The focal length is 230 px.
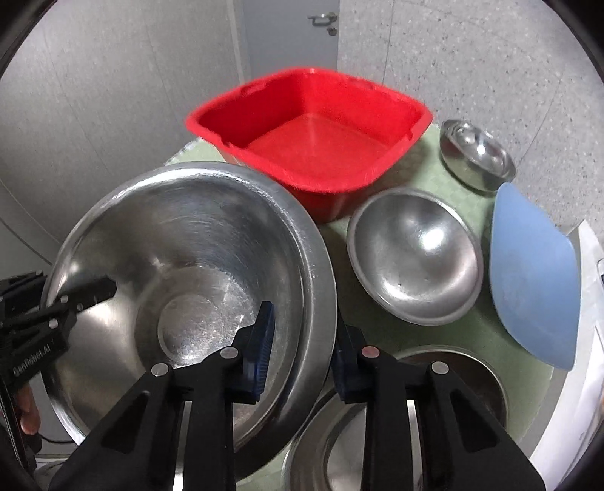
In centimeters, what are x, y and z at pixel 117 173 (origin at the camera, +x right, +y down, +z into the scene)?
(-133.8, -56.8, 124.8)

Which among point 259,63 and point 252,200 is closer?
point 252,200

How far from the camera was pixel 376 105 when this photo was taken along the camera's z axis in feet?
0.781

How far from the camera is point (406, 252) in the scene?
0.183 m

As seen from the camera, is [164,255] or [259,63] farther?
[259,63]

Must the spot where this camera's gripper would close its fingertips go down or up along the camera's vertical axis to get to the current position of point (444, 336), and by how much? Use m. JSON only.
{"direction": "down", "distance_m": 0.032}

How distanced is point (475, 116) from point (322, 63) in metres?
0.888

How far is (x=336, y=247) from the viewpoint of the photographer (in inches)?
7.87

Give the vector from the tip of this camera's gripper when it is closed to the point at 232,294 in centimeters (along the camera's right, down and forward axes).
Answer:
(-5.5, -0.2, 4.8)

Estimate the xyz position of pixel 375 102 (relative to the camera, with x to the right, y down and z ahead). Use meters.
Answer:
(0.093, -0.184, 0.236)

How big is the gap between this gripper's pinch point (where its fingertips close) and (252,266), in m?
0.055

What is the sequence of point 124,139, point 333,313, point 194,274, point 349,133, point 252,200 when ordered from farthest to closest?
point 124,139 > point 349,133 > point 194,274 > point 252,200 > point 333,313

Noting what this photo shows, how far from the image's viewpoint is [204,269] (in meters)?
0.187

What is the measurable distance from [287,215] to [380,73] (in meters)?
0.925

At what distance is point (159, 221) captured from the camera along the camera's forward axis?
0.156m

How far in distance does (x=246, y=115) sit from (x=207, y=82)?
165.9 cm

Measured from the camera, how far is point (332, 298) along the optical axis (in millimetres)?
95

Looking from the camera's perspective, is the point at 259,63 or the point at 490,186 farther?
the point at 259,63

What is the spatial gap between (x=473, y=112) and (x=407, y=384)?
2.719 ft

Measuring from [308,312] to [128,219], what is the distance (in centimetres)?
15.3

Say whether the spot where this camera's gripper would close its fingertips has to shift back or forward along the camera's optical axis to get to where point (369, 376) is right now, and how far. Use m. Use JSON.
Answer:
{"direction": "back", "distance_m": 0.062}

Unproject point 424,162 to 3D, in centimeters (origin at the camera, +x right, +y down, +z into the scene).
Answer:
(15.8, -11.2, 25.1)

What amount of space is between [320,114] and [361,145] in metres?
0.090

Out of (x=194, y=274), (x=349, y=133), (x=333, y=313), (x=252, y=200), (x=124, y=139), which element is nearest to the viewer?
(x=333, y=313)

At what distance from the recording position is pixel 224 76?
53.94 inches

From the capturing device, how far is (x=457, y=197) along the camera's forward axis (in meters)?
0.220

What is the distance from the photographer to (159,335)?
159 mm
